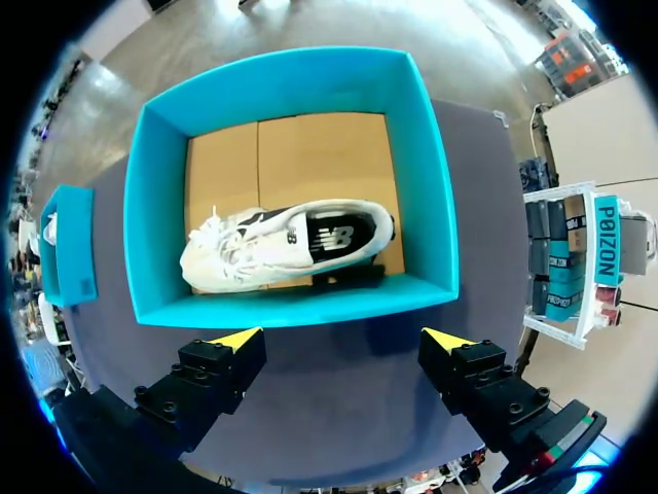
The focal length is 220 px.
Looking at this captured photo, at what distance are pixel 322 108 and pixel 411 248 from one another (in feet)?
0.84

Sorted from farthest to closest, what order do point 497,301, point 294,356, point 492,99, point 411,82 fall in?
1. point 492,99
2. point 497,301
3. point 294,356
4. point 411,82

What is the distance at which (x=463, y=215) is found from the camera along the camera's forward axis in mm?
335

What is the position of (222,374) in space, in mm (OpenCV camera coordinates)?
(-48, 48, 66)

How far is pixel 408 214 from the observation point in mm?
285

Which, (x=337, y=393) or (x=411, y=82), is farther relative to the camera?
(x=337, y=393)

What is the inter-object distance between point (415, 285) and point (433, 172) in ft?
0.42

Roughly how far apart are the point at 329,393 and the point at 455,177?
447mm

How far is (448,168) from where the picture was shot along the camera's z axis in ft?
1.08

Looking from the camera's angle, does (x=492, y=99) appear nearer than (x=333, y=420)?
No

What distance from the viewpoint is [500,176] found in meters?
0.34

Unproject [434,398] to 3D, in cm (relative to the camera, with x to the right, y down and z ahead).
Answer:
(19.0, 30.4, 34.8)

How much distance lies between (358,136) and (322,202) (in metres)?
0.16

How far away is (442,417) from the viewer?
0.35 metres

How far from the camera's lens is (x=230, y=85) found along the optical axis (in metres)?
0.19

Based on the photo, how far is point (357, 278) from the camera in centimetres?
31.9

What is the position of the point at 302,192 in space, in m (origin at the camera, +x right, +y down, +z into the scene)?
(-0.060, -0.089, 0.308)

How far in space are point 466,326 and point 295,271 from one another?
0.33 meters

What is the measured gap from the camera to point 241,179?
29.8 centimetres

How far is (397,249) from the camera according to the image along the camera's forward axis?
1.058 ft

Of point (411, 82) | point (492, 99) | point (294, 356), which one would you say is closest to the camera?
point (411, 82)

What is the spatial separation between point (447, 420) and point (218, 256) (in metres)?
0.57

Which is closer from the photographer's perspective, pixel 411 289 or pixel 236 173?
pixel 411 289
